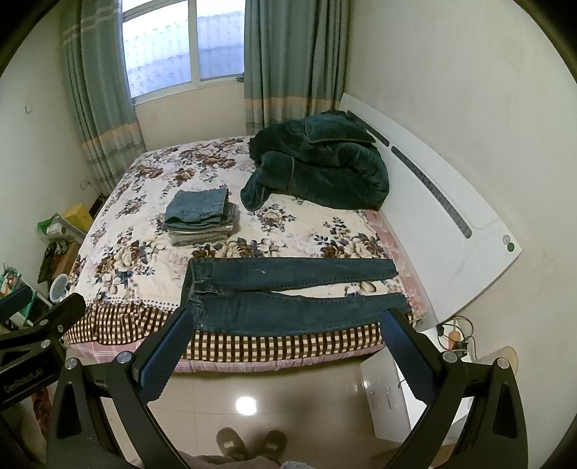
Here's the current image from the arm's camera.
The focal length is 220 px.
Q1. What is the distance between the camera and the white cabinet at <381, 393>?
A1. 29.5 inches.

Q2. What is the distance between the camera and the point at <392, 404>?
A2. 25.1 inches.

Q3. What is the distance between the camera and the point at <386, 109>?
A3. 41.5 inches.

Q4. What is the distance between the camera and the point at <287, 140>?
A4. 40.9 inches.

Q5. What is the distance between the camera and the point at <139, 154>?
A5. 67.7 inches.

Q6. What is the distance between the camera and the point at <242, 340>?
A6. 25.9 inches.

